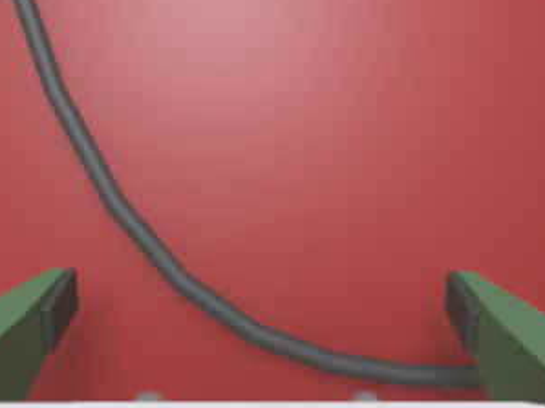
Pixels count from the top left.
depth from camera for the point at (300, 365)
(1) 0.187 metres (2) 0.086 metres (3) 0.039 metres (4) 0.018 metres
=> 1
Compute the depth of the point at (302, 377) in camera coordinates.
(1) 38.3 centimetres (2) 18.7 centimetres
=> 2
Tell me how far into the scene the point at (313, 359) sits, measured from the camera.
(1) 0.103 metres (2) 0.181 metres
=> 2
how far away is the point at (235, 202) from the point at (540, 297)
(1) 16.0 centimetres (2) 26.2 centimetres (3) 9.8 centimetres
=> 3
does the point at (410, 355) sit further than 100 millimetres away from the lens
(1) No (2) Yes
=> 2
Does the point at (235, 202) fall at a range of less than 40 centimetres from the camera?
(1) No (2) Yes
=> 2
